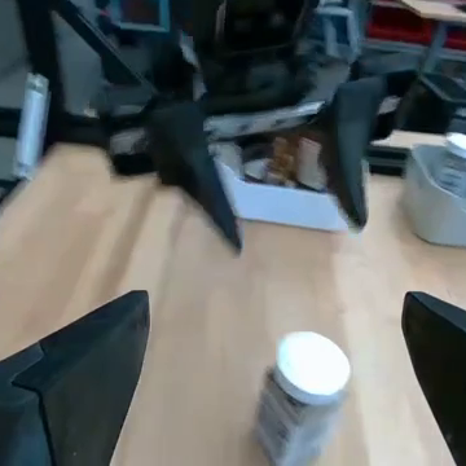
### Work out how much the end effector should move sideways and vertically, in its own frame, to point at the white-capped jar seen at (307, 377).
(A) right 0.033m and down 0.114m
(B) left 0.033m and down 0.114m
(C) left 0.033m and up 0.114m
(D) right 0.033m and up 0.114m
A

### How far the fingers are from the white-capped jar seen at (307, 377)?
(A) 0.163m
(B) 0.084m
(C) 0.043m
A

